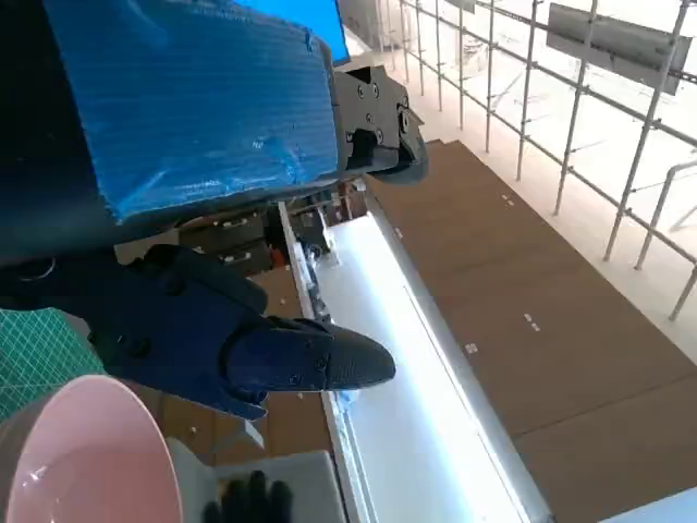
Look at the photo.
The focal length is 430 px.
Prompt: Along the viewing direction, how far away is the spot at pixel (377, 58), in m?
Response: 5.173

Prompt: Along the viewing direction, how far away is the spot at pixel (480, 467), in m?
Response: 2.058

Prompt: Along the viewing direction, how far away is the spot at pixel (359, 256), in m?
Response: 3.303

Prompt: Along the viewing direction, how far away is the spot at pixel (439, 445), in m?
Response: 2.178

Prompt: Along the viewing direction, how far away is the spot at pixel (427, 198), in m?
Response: 3.195

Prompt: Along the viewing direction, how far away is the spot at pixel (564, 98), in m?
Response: 3.252

